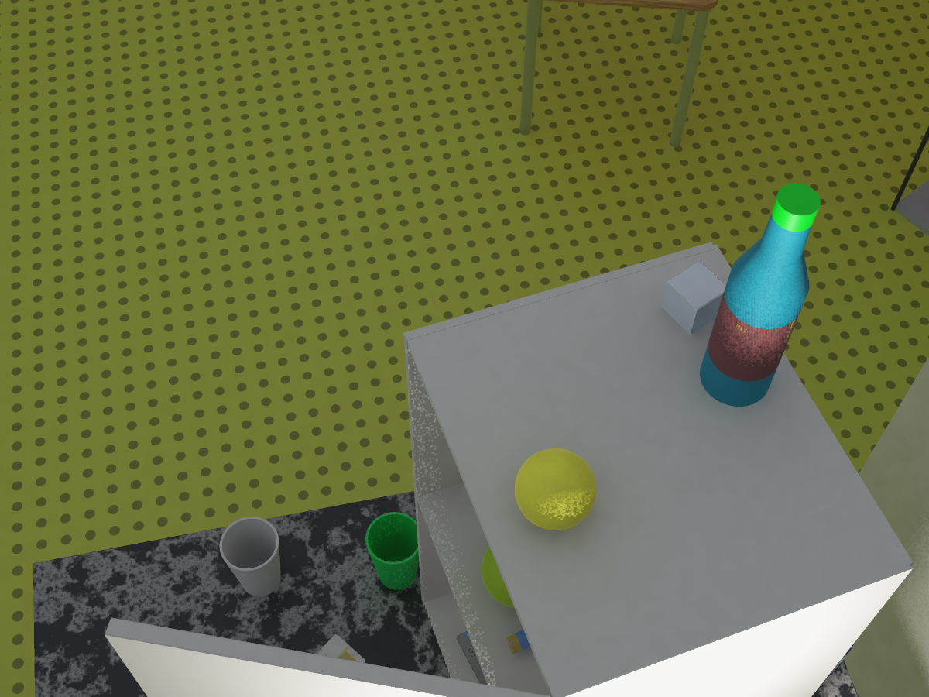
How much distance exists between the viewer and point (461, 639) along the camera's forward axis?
150.8 centimetres

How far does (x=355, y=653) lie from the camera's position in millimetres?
1515

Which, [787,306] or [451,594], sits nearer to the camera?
[787,306]

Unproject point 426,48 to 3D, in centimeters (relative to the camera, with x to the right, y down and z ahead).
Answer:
(-10.1, -80.7, 318.7)

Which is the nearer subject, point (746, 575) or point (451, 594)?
point (746, 575)

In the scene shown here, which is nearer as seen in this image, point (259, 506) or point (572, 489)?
point (572, 489)

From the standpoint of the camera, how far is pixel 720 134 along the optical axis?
118.73 inches

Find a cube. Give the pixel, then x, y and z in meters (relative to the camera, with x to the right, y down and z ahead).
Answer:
(694,297), at (0.197, -0.044, 1.020)

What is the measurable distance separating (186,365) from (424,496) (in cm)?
144.8

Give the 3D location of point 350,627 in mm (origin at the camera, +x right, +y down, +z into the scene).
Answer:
(-148, 361, 1535)

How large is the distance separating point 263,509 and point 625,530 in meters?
1.589

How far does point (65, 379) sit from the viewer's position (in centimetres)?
259.8

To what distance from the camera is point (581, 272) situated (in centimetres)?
276.8

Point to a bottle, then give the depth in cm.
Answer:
[761, 303], 88.8 cm

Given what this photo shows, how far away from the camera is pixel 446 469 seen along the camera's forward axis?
126.5 centimetres

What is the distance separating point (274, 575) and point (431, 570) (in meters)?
0.211

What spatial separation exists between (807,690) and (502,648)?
0.986 ft

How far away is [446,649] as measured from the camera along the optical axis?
4.957 feet

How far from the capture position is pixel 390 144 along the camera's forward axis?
2.991m
